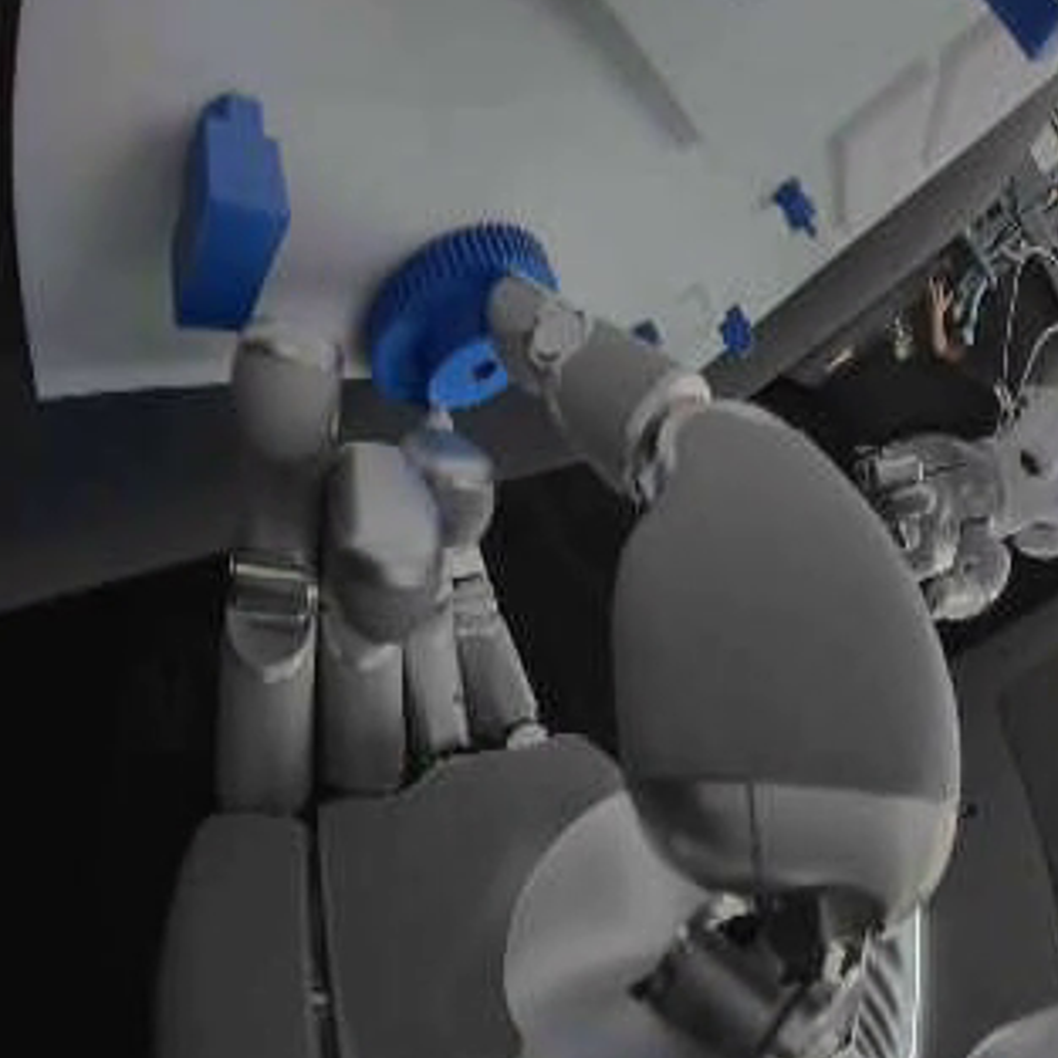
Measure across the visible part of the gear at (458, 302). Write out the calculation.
Physical size ~ 5.1 cm
Opposite edges: (408, 404), (499, 222)
Apparent size = sqrt((499 - 408)**2 + (404 - 222)**2) = 203 px
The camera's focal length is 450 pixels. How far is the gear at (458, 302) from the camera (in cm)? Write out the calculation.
Depth = focal length * physical size / apparent size = 450 * 5.1 / 203 = 11.3 cm
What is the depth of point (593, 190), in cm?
12.1
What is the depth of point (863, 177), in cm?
17.6
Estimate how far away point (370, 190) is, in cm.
8.5
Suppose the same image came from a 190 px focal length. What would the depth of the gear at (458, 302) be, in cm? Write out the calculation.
Depth = focal length * physical size / apparent size = 190 * 5.1 / 203 = 4.8 cm
